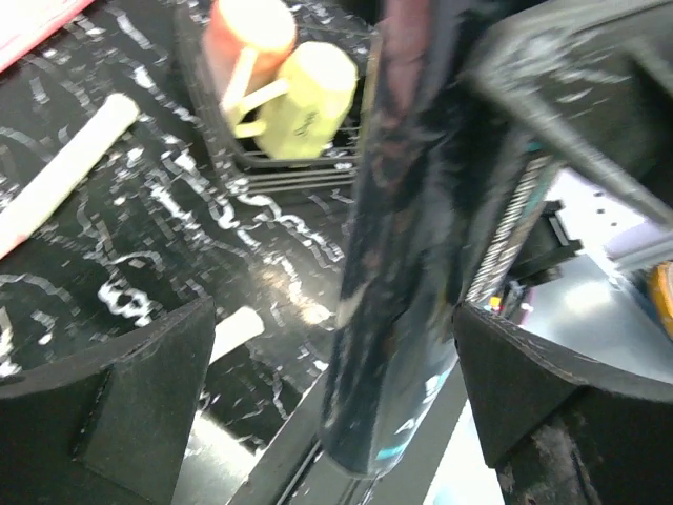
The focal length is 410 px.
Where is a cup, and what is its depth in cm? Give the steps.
Location: (305, 105)
Edge pixels: (260, 146), (352, 61)
Size in the image = sqrt((352 - 260)**2 + (146 - 61)**2) = 125 px
Physical size ~ 13.0 cm
Distance = focal length * physical size / size in the image = 410 * 13.0 / 125 = 42.6 cm
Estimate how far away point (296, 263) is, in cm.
44.8
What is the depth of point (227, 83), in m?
0.418
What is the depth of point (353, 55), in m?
0.636
